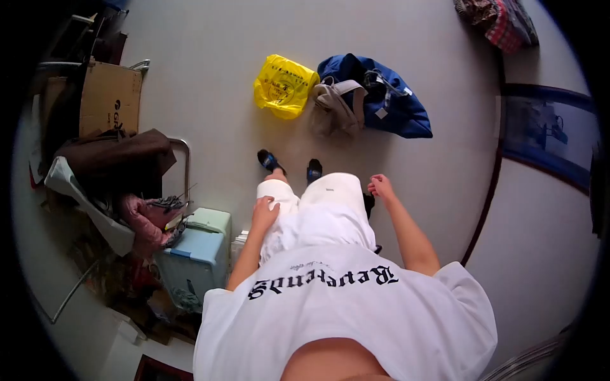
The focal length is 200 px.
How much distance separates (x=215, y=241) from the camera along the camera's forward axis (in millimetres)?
1063

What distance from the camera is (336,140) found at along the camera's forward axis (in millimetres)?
1342

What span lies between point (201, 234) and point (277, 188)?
0.667 metres

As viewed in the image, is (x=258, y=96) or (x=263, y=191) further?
(x=258, y=96)

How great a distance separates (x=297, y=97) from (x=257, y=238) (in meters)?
0.995

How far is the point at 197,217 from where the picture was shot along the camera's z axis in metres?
1.185

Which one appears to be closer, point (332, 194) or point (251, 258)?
point (251, 258)

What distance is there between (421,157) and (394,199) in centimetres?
177.1

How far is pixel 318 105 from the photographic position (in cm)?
128.0

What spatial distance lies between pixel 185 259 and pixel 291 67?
4.478 feet

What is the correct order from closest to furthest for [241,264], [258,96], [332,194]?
[241,264] → [332,194] → [258,96]

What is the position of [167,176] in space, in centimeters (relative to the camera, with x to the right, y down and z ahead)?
(-96.5, -8.9, 107.0)

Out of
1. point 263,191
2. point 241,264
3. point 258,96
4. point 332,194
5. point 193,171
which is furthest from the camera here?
point 193,171

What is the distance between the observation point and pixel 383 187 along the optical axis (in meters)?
0.640

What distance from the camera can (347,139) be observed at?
4.326 ft

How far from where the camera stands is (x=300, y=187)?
150.3 centimetres

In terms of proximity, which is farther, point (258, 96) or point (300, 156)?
point (300, 156)

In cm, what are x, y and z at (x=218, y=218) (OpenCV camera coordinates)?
(-65.5, 21.2, 130.0)

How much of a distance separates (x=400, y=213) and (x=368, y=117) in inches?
32.83

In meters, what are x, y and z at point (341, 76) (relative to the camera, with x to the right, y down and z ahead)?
(0.195, -0.690, 1.033)

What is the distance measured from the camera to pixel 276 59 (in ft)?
3.614

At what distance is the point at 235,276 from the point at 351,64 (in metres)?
1.217

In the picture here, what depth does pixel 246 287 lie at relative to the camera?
320mm
